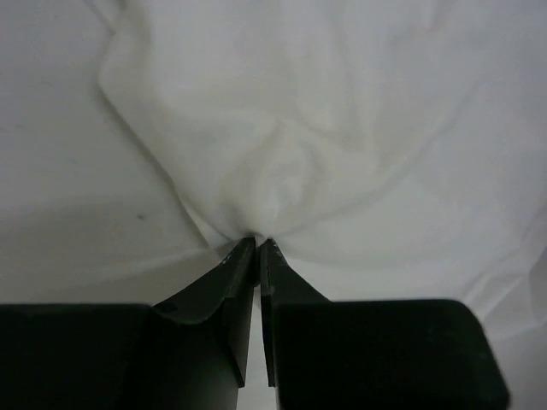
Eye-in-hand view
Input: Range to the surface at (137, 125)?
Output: Its depth is about 13.3 cm.
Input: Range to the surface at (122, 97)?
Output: Its depth is about 13.1 cm.
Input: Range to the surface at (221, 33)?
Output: Its depth is about 14.2 cm.
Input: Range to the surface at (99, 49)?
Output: Its depth is about 12.8 cm.
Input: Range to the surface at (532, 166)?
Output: Its depth is about 21.2 cm.
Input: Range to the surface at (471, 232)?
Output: Its depth is about 20.2 cm.
